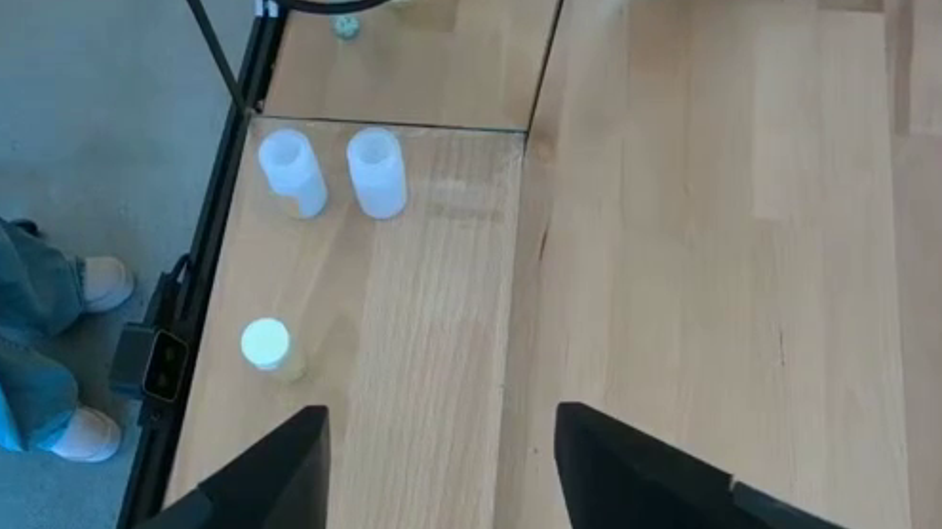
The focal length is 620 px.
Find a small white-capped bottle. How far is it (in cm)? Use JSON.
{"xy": [286, 151], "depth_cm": 36.6}
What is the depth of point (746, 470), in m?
0.391
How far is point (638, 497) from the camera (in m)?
0.078
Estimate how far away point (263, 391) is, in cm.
38.9
